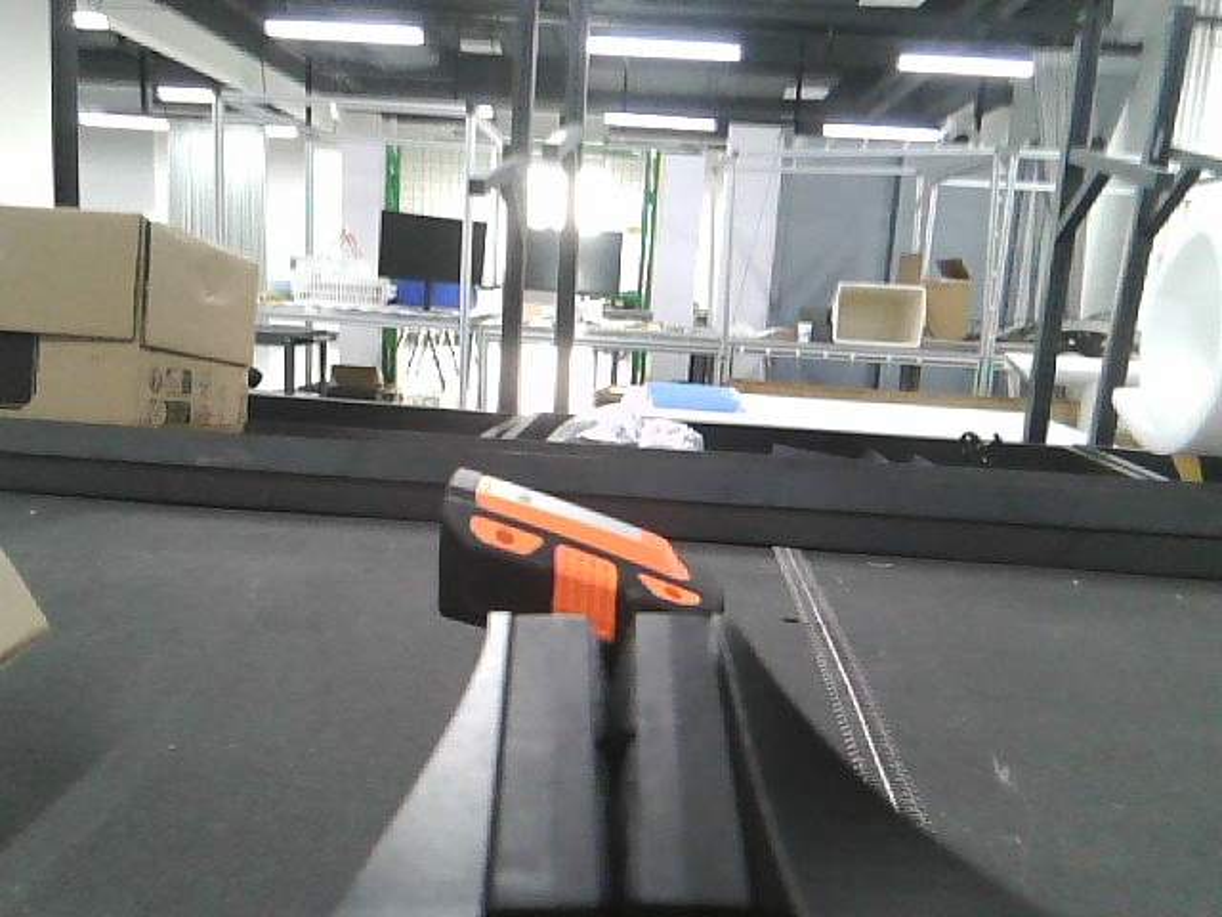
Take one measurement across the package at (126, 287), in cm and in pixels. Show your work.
True size ~ 21.3 cm
Opposite edges: (121, 422), (130, 214)
Apparent size = sqrt((130 - 121)**2 + (422 - 214)**2) = 208 px
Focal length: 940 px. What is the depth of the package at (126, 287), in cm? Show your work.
Distance from the camera = focal length * true size / apparent size = 940 * 21.3 / 208 = 96.3 cm
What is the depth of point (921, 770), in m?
0.51
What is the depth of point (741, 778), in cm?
8.8
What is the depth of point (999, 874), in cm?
41.9
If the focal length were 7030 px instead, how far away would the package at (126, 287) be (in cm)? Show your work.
Distance from the camera = focal length * true size / apparent size = 7030 * 21.3 / 208 = 719.9 cm
